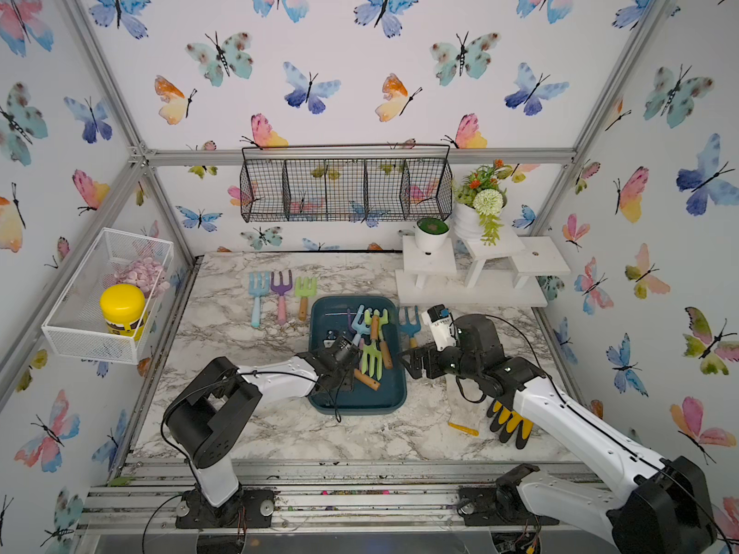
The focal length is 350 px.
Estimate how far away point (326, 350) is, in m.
0.750
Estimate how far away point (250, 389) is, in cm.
48.7
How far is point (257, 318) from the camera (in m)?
1.059
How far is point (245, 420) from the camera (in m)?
0.491
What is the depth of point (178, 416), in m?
0.485
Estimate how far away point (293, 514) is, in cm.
75.0
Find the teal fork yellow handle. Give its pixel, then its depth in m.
(409, 327), 1.059 m
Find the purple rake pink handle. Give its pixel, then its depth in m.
(281, 302), 1.102 m
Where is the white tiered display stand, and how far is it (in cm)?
(496, 284), 113.2 cm
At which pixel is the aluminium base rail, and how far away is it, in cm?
(361, 497), 78.1 cm
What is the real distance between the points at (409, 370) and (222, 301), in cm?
66.6
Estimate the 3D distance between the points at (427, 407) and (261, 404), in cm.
55.1
